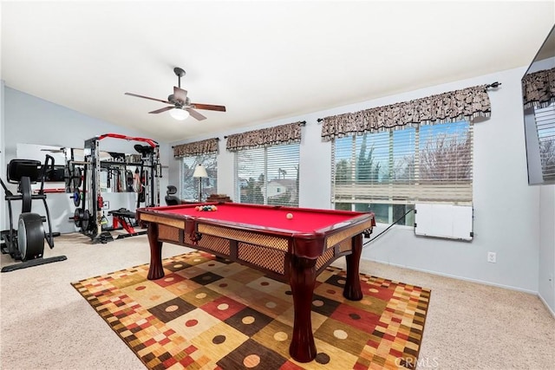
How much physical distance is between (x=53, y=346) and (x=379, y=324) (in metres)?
2.31

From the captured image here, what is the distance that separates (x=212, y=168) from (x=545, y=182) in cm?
555

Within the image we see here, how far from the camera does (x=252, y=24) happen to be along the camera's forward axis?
7.68ft

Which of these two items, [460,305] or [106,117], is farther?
[106,117]

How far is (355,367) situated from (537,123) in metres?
2.49

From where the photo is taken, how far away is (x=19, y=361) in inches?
56.2

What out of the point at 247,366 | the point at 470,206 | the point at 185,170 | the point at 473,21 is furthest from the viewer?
the point at 185,170

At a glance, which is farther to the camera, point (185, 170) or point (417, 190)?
point (185, 170)

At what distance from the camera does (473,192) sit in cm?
275

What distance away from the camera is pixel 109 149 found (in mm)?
5797

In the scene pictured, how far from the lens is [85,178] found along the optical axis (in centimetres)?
484

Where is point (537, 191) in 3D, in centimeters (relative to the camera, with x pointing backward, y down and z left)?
(-244, 6, -271)

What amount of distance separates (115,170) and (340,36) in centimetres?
559

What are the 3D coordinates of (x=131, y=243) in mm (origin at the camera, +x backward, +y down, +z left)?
(-4301, 1070, 2690)

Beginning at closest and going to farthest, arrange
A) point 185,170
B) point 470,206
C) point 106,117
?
point 470,206 → point 106,117 → point 185,170

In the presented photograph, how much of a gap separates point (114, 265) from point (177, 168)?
13.1 feet

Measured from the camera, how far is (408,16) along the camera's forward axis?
80.5 inches

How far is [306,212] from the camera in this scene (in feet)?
8.53

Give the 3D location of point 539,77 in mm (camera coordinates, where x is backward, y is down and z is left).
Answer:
(-1919, -883, -2155)

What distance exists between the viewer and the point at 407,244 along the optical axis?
3135mm

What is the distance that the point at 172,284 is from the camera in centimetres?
252

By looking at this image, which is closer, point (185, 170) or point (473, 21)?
point (473, 21)

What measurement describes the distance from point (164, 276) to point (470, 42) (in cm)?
404
